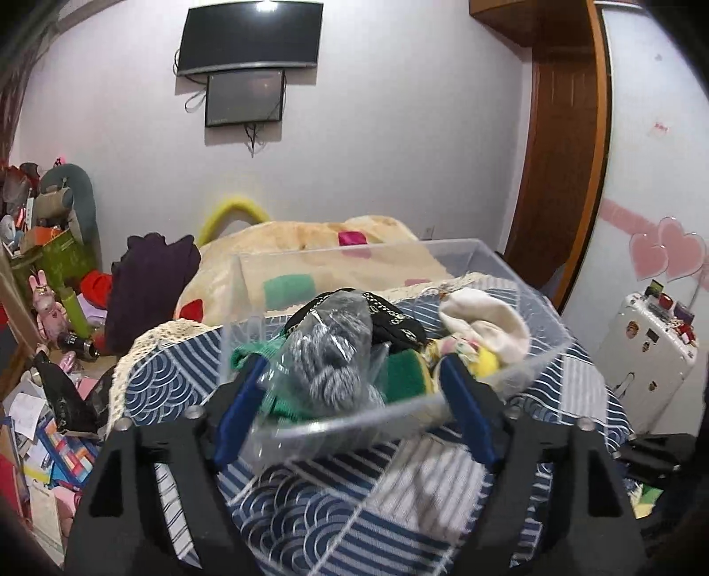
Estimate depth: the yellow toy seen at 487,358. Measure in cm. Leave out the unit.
18.6
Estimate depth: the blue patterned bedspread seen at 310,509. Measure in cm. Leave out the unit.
13.5
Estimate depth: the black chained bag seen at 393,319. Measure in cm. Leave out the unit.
19.4
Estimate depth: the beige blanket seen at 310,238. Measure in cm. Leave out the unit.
73.9
